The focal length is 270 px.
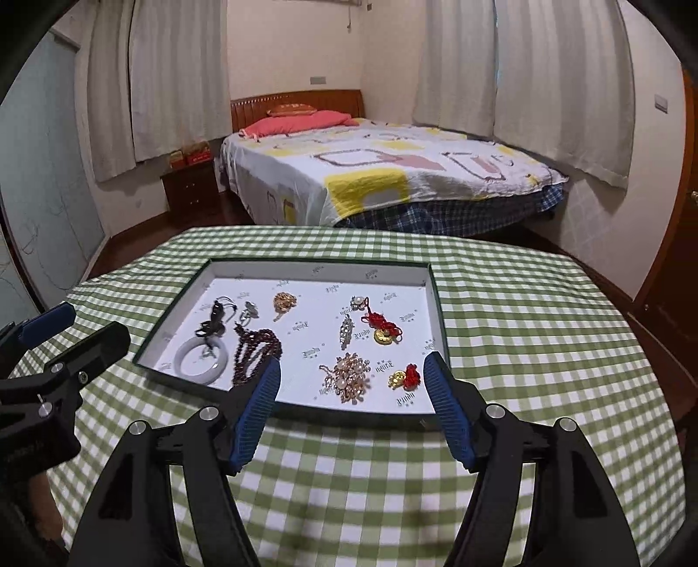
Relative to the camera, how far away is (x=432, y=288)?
31.3cm

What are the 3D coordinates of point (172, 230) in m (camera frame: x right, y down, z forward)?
(-1.472, -0.509, 1.793)

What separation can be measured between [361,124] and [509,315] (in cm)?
236.1

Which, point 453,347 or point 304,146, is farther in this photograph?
point 304,146

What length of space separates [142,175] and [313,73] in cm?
189.1

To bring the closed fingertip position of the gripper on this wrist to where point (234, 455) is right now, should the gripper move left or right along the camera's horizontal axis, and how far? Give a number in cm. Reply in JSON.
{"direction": "left", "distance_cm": 3.6}

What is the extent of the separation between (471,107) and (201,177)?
80.70 inches

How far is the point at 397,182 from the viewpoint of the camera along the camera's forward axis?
1.967ft

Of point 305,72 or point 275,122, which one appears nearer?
point 275,122

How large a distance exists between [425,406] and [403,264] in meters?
0.186

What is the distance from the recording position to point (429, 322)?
30.3 cm

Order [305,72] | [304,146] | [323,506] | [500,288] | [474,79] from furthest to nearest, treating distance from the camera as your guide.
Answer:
1. [305,72]
2. [474,79]
3. [304,146]
4. [500,288]
5. [323,506]

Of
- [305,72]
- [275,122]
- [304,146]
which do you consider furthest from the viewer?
[305,72]

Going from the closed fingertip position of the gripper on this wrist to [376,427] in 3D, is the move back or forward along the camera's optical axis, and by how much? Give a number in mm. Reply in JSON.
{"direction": "forward", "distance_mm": 76}

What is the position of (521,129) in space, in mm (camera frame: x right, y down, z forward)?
(1005, -967, 1136)

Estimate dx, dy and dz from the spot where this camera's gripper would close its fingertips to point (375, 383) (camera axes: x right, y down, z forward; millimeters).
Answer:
(21, 50, 115)

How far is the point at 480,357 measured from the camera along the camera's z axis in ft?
0.859

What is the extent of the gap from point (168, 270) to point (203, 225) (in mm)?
1643

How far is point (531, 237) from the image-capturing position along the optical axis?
139.8 cm

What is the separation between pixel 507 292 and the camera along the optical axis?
1.136 ft

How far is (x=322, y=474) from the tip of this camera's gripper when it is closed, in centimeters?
12.2

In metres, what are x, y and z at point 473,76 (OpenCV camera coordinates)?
(0.785, -1.400, 1.176)

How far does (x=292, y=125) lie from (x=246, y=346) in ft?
6.633

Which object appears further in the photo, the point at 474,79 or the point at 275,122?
the point at 275,122

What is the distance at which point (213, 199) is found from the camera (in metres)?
1.900

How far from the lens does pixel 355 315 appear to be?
0.318 metres

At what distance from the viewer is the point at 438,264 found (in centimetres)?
42.8
